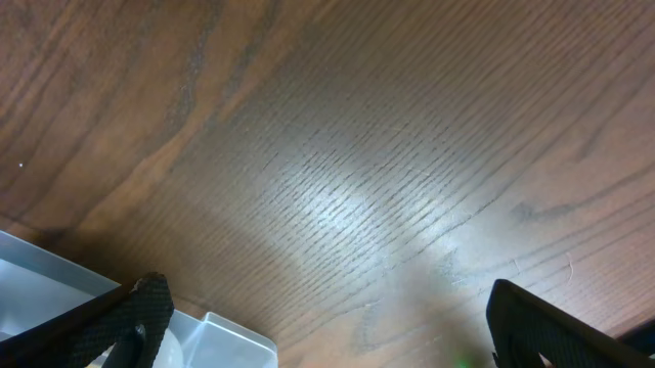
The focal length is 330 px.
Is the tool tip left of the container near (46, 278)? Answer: No.
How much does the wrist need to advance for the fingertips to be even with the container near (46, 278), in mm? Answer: Around 106 mm to go.
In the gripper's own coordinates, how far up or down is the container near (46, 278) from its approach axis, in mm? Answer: Shift 84 mm down.
